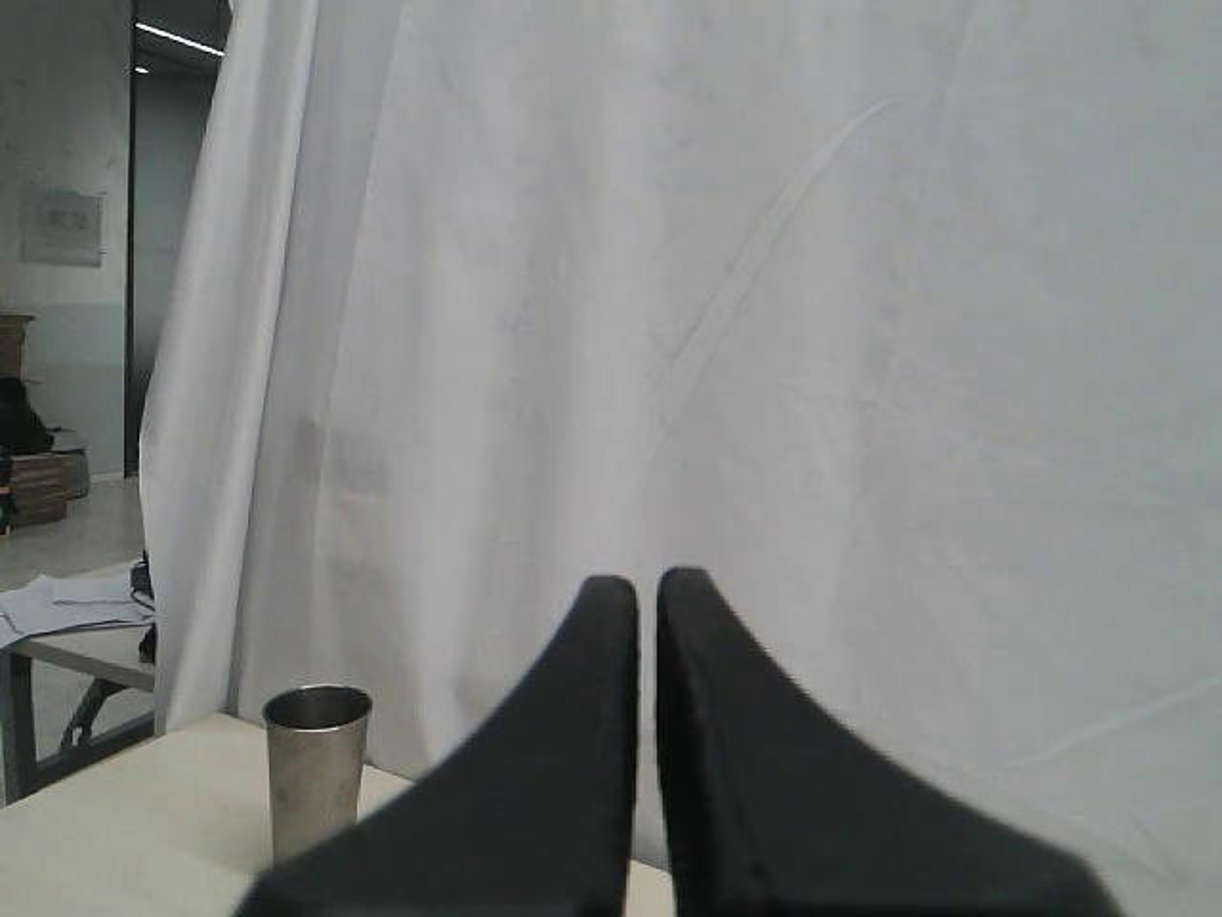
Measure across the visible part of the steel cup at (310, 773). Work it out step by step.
True size ≈ 7.3 cm
Edge pixels: (269, 776), (360, 771)
Apparent size = sqrt((360 - 269)^2 + (776 - 771)^2) = 91 px
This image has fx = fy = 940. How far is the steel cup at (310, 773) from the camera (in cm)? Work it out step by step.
Depth = focal length * true size / apparent size = 940 * 7.3 / 91 = 75.4 cm
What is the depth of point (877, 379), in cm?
74.2
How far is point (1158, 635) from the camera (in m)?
0.673
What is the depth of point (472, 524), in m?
0.916
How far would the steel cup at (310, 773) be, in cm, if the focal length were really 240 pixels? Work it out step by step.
Depth = focal length * true size / apparent size = 240 * 7.3 / 91 = 19.3 cm
